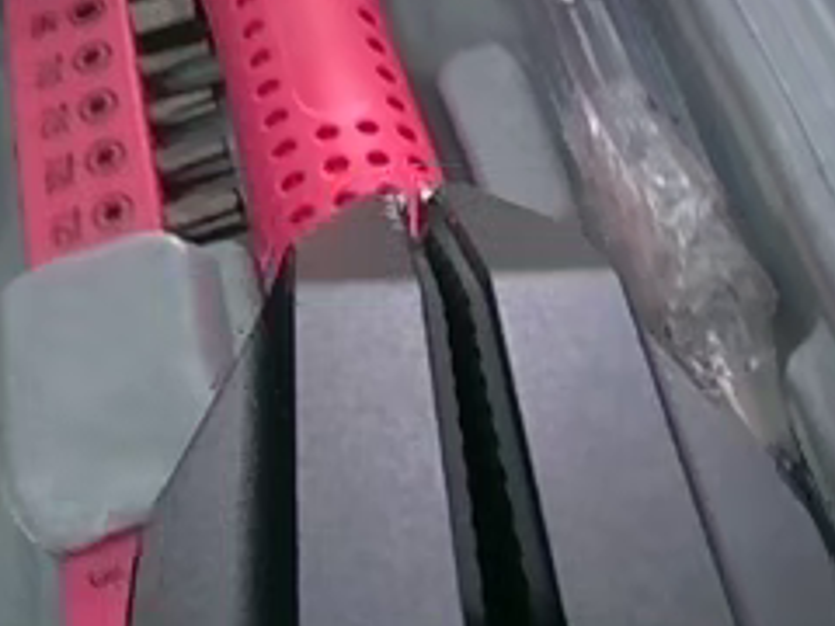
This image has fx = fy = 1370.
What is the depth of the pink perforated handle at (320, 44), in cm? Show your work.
Real span ≈ 1.9 cm
Endpoints: (223, 72), (387, 25)
Span in pixels = √((387 - 223)² + (72 - 25)²) = 171 px
Depth = focal length × real span / span in pixels = 1370 × 1.9 / 171 = 15.2 cm
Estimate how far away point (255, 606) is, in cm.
6.2
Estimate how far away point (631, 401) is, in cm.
6.9
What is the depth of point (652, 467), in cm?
6.6
